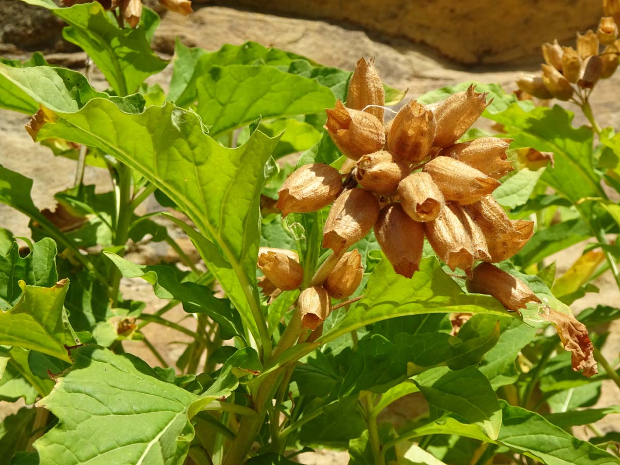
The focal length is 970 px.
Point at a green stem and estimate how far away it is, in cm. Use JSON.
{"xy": [121, 223], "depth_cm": 42.2}
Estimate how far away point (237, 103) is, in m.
0.404
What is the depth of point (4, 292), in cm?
33.3
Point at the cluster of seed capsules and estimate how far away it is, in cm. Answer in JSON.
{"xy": [402, 197], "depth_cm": 27.1}
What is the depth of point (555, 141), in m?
0.466
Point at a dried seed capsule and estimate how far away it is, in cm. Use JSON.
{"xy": [459, 180], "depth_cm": 27.2}
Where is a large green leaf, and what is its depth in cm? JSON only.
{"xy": [189, 184], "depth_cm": 29.5}
